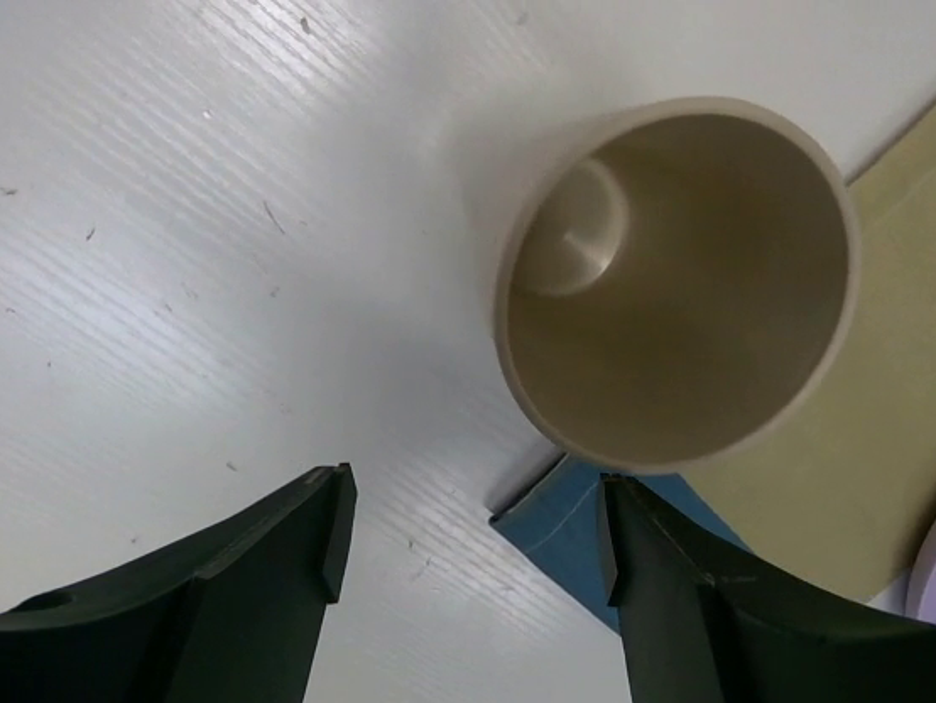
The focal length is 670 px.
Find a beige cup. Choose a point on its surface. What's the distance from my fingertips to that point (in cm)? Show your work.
Where the fingertips would meet: pixel (469, 486), depth ≈ 14.9 cm
Beige cup: pixel (678, 279), depth ≈ 20.1 cm
Forward = object depth - fingertip depth = 20.1 - 14.9 = 5.2 cm
Right of the fingertips ≈ 6.1 cm
Down from the fingertips ≈ -5.7 cm
Straight-line distance = √(forward² + right² + down²) = √(5.2² + 6.1² + (-5.7)²) = 9.8 cm
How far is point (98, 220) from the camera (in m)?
0.20
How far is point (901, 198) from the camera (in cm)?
24.0
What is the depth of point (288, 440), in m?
0.24
